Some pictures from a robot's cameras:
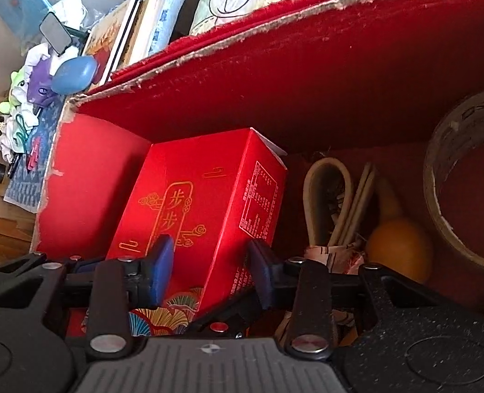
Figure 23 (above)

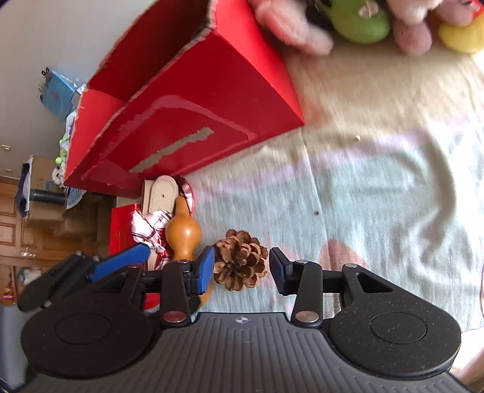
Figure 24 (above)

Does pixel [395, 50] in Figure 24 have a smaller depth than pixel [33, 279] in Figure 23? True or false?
False.
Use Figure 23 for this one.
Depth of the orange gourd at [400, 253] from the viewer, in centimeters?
About 13.8 cm.
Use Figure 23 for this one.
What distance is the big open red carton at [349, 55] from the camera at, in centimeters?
About 11.3 cm.
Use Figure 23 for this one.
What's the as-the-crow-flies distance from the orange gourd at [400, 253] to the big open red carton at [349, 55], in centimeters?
About 8.6 cm.
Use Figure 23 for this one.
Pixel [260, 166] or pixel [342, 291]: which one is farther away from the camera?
Pixel [260, 166].
